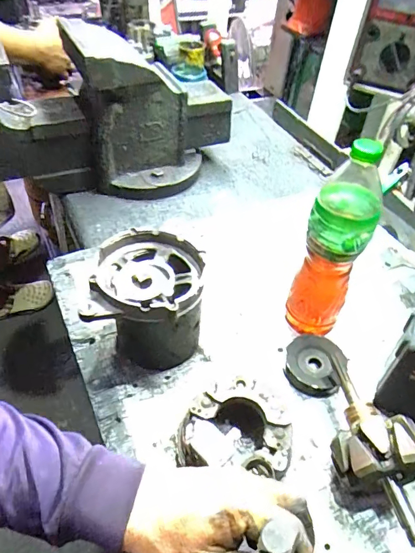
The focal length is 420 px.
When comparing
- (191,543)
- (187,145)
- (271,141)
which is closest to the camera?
(191,543)

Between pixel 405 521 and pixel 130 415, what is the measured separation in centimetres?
30.6

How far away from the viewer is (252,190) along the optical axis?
0.899 m

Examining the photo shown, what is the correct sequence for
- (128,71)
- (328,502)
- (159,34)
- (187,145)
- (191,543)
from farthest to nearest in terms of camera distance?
(159,34)
(187,145)
(128,71)
(328,502)
(191,543)

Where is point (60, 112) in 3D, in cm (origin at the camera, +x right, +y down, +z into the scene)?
(-26.3, -29.3, 74.5)

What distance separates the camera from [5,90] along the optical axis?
63.3cm

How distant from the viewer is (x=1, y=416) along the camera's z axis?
0.312 metres

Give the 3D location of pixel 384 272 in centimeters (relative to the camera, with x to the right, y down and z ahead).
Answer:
(29.1, -0.6, 68.4)

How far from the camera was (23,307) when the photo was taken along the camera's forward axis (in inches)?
63.94

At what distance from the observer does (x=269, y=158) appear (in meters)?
1.003

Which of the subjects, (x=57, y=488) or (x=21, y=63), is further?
(x=21, y=63)

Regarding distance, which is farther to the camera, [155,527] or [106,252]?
[106,252]

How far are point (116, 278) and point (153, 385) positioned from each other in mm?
145

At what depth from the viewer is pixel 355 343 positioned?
61.5 cm

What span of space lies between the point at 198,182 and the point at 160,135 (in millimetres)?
133

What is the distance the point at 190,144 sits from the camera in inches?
35.00

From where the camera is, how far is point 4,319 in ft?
5.296

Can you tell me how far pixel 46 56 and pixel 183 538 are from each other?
1.134 m

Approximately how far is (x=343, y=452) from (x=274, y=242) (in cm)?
48.5

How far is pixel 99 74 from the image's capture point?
67.0cm

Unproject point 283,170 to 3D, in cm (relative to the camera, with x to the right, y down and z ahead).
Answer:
(17.8, -24.9, 97.4)

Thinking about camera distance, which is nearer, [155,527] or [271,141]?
[155,527]

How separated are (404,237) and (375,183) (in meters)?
0.300
